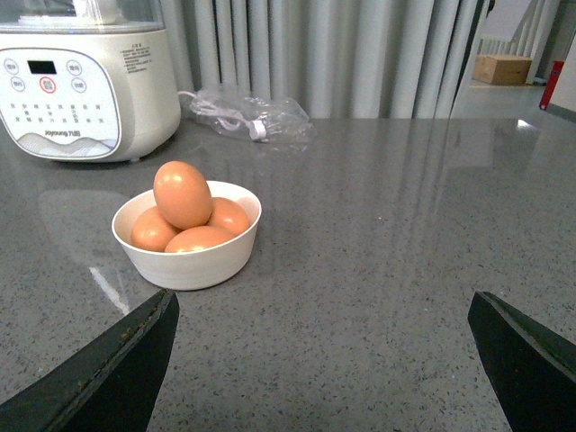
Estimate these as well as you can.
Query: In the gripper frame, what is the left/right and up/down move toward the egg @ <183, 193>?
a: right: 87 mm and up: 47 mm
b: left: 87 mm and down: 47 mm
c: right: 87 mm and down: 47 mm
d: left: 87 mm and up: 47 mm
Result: b
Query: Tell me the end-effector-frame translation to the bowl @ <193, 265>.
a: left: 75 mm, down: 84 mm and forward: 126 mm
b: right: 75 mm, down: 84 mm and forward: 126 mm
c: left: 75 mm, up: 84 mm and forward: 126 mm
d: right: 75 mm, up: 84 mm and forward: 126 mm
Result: a
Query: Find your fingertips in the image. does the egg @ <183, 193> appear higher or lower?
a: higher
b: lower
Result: a
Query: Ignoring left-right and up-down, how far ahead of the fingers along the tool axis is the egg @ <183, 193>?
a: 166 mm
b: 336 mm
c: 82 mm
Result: a
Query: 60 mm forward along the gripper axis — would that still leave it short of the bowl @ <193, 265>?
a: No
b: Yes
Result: b
